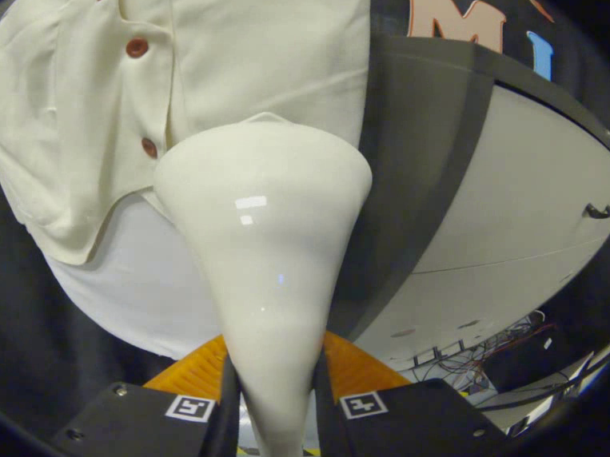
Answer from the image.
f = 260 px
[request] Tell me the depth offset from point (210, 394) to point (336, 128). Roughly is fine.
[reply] 0.03 meters
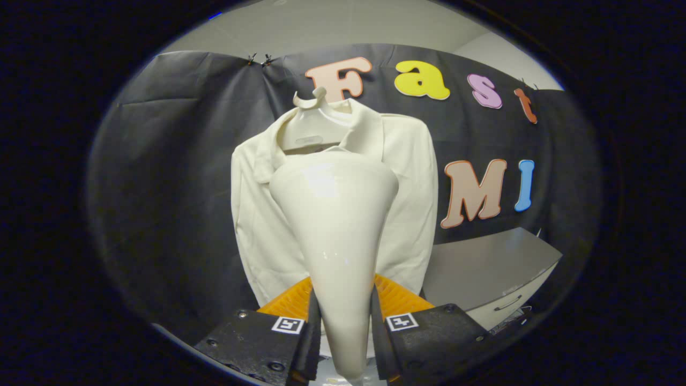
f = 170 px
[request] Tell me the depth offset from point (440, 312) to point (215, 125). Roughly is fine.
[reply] 0.34 meters
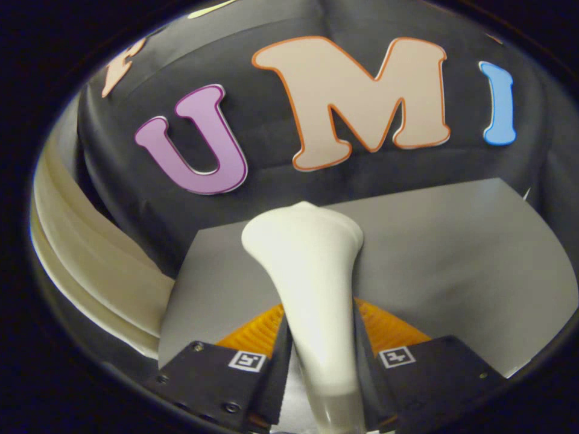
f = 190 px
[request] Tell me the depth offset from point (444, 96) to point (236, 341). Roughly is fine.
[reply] -0.13 meters
